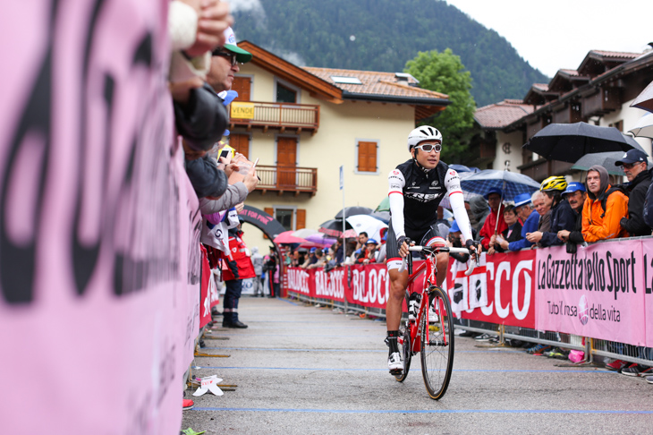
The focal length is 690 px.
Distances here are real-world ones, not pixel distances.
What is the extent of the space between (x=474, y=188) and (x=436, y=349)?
6857mm

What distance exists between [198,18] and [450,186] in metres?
4.49

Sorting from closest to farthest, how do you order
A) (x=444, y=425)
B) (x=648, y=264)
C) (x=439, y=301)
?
(x=444, y=425)
(x=439, y=301)
(x=648, y=264)

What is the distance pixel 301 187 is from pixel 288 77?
21.3ft

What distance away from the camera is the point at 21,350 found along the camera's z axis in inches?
40.3

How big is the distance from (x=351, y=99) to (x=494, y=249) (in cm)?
3173

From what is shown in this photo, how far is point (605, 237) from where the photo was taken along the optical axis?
758 cm

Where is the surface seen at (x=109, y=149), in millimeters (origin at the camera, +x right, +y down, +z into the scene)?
(-396, -123, 1261)

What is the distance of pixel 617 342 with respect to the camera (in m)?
7.14

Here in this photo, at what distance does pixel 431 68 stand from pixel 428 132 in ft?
177

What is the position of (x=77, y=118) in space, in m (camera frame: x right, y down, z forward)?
(-0.40, -0.16, 1.11)

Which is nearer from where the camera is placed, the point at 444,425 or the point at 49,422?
the point at 49,422

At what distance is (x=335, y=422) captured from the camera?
4492 millimetres

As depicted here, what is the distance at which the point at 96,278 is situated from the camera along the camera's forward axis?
121 centimetres

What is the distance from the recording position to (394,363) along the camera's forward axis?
19.9 ft

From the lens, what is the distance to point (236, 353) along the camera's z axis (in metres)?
8.37

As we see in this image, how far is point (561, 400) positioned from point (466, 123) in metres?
51.3

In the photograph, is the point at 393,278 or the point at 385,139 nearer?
the point at 393,278

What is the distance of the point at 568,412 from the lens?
193 inches

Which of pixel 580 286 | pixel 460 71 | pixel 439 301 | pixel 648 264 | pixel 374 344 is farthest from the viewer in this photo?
pixel 460 71

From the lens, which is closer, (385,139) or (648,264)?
(648,264)

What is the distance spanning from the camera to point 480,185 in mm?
11781

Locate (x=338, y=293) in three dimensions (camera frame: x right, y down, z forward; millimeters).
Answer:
(359, 2249, 20562)
